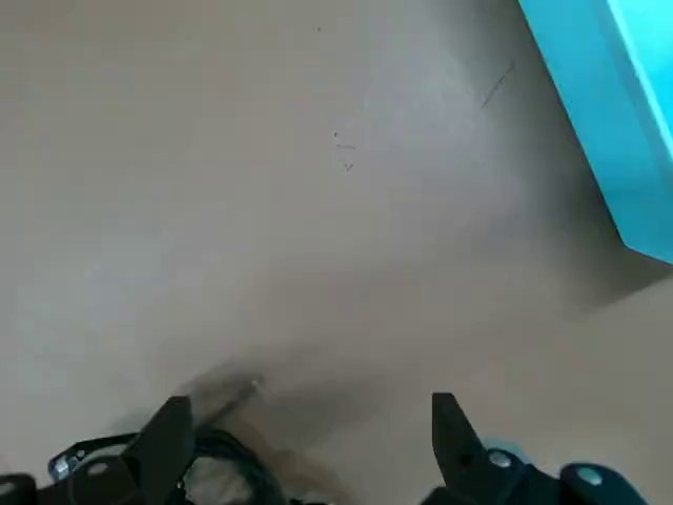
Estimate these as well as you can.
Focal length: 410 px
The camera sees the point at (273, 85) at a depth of 32.8 cm.
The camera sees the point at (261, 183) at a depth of 34.0 cm.
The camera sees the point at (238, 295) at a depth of 35.5 cm.
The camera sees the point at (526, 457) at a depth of 35.3 cm.
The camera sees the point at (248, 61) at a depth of 32.8 cm.
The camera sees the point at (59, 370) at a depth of 38.0 cm.
